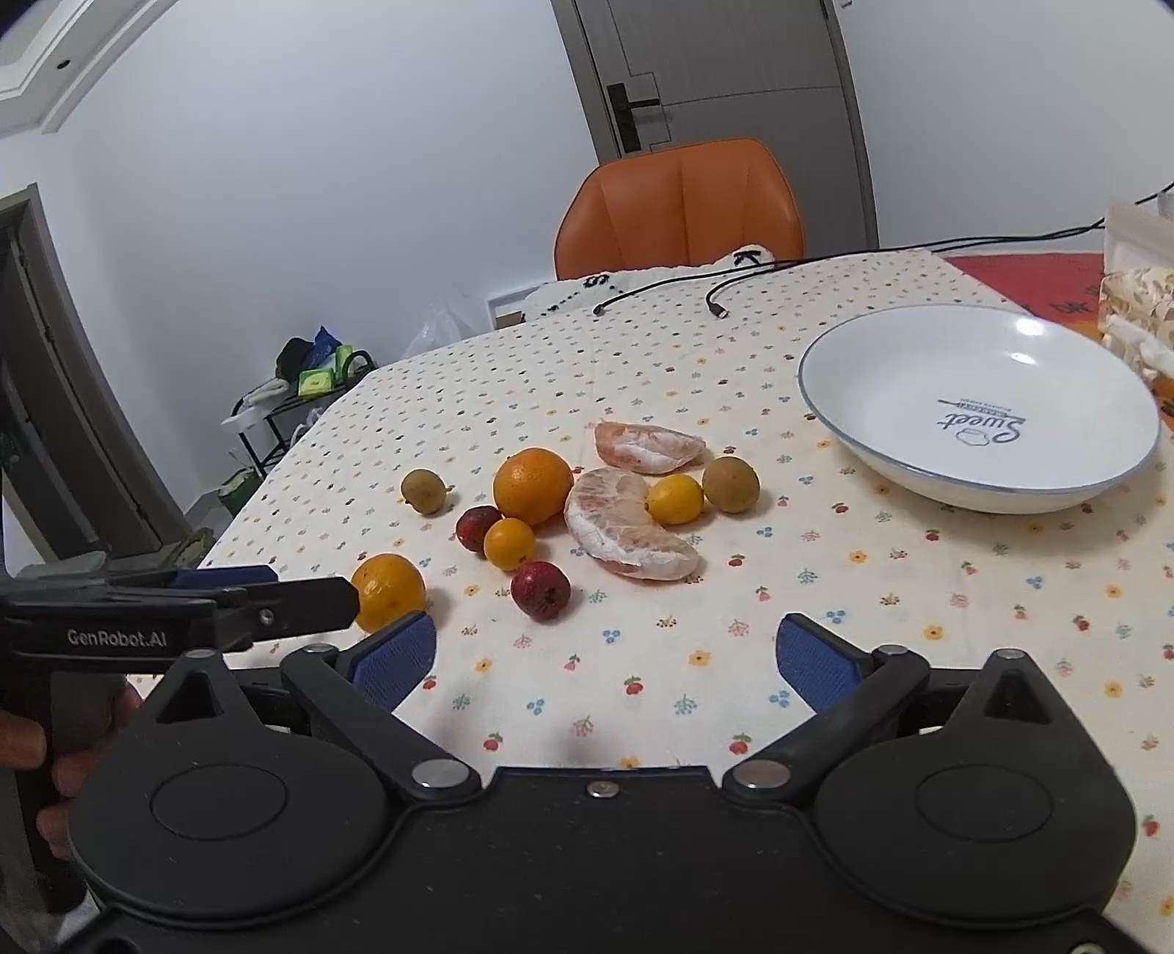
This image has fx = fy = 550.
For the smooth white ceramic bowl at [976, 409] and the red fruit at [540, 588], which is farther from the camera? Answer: It's the smooth white ceramic bowl.
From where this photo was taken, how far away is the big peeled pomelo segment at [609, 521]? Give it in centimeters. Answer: The big peeled pomelo segment at [609, 521] sits about 24.7 cm away.
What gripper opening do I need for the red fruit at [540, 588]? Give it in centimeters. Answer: Roughly 2.5 cm.
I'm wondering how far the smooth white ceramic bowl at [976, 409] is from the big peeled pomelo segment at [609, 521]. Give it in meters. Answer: Around 0.219 m.
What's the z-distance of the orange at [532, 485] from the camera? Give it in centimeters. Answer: I'd estimate 26.9 cm.
